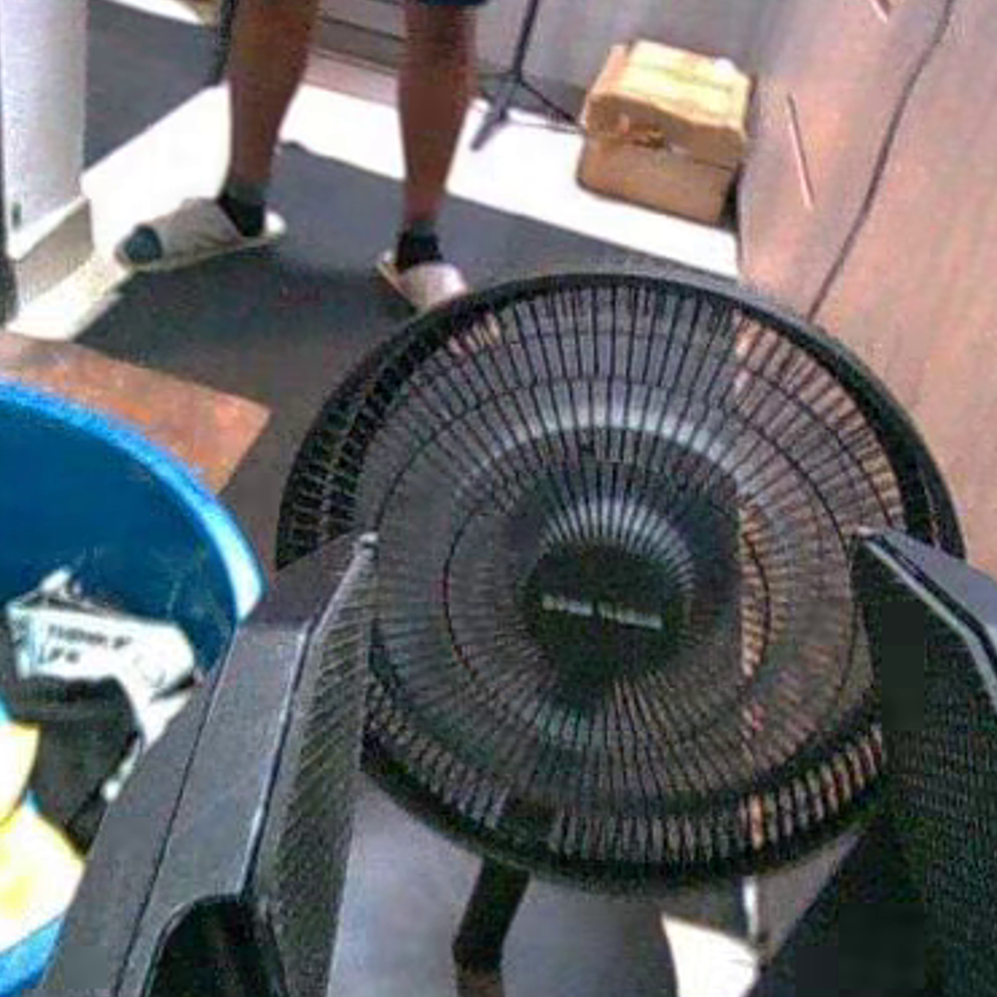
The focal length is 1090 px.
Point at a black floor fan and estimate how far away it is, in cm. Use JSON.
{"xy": [616, 477], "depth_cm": 50.7}
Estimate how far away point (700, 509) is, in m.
0.504
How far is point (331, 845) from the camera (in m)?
0.086
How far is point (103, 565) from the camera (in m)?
0.494
